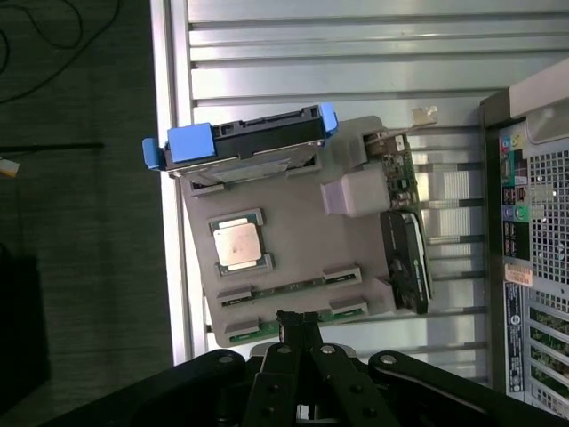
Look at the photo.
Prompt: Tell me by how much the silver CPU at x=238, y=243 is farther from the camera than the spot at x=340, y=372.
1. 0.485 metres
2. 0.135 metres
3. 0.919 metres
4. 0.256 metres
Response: 4

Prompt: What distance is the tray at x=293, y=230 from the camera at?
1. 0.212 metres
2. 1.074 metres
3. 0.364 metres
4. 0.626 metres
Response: 3

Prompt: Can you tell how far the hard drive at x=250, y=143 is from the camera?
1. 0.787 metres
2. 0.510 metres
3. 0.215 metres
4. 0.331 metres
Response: 3

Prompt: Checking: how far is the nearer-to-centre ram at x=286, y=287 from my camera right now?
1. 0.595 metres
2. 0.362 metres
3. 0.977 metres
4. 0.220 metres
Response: 2

